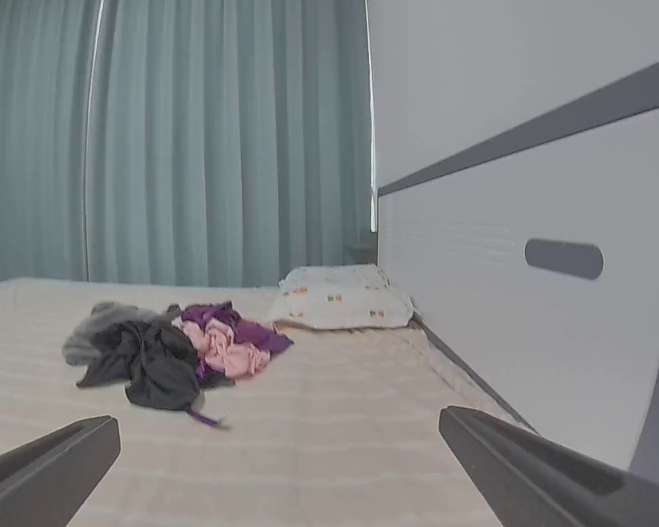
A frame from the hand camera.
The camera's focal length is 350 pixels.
Q: Estimate depth: the point at 43,295. Give it in metres.
A: 1.21
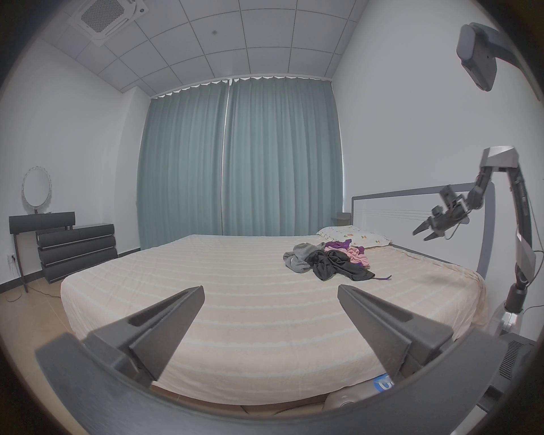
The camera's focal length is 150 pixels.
Q: Estimate depth: the point at 250,200. Give it in metres.
A: 1.97
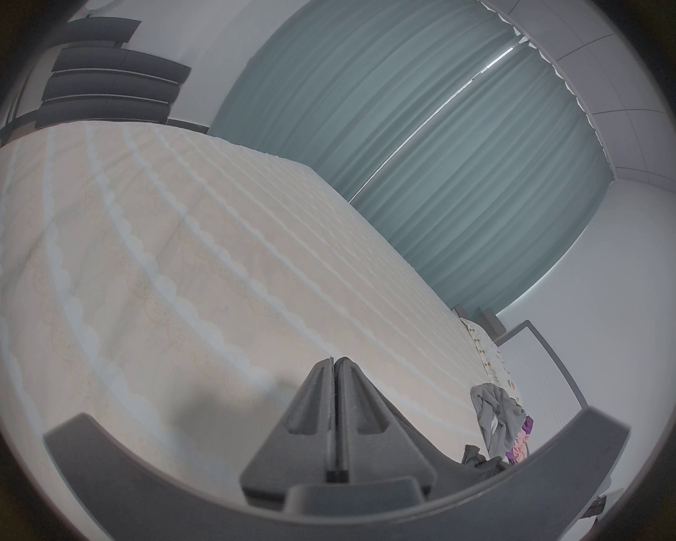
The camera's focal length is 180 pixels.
Q: Estimate depth: the point at 260,147. Give it in metres.
A: 1.33
